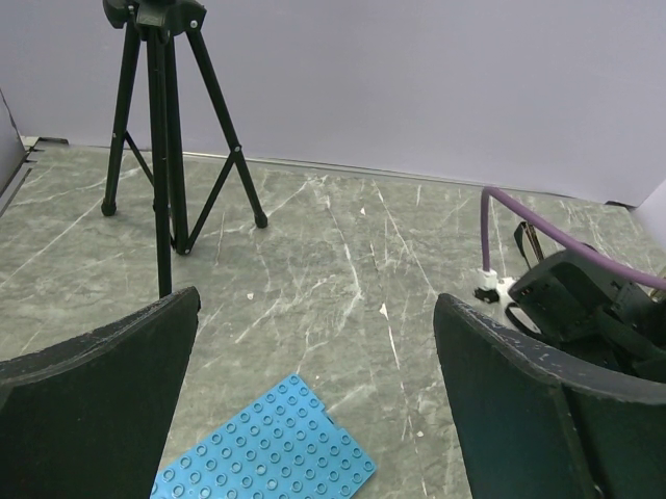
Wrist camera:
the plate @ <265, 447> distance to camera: 38.3 cm
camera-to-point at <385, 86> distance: 65.4 cm
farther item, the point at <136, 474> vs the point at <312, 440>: the point at <312, 440>
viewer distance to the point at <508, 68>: 64.2 cm
